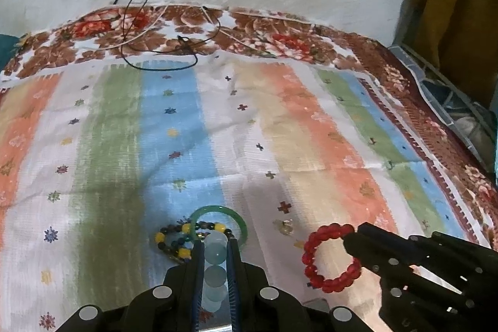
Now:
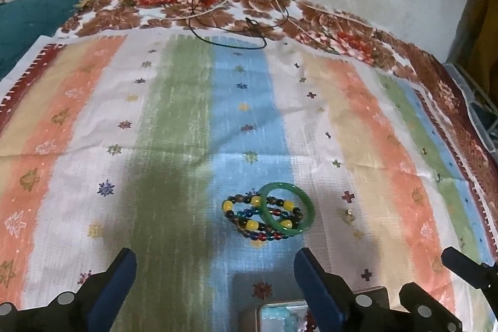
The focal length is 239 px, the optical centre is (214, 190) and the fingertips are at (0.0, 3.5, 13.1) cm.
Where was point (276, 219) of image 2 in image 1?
[208, 243]
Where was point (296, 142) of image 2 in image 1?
[226, 161]
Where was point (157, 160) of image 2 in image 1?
[92, 202]
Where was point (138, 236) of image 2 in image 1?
[82, 278]
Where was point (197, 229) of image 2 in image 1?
[133, 265]
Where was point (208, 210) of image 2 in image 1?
[142, 245]
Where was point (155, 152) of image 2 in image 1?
[89, 194]
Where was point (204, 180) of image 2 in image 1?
[137, 215]
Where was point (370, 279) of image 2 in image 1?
[317, 287]
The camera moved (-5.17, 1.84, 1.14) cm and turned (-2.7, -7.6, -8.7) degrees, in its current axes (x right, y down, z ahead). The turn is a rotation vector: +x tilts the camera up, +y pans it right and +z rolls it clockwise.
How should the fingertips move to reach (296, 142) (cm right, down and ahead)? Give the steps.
Same point in image 1: (226, 161)
Lens distortion: too large to triangulate
Estimated depth ≈ 34.4 cm
Right of the camera ≈ 12.5 cm
Down from the camera ≈ -7.2 cm
From the fingertips = (right, down, depth) − fingertips = (12.5, -7.2, 34.4) − (0.0, 3.5, 13.1) = (12.5, -10.7, 21.3) cm
Is that point where the fingertips would close? no
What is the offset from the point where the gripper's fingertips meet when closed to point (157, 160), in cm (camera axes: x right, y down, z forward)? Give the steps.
Same point in image 1: (92, 202)
Lens distortion: too large to triangulate
Estimated depth ≈ 30.6 cm
Right of the camera ≈ -7.5 cm
Down from the camera ≈ -3.8 cm
From the fingertips = (right, down, depth) − fingertips = (-7.5, -3.8, 30.6) − (0.0, 3.5, 13.1) = (-7.5, -7.3, 17.5) cm
Is that point where the fingertips would close? no
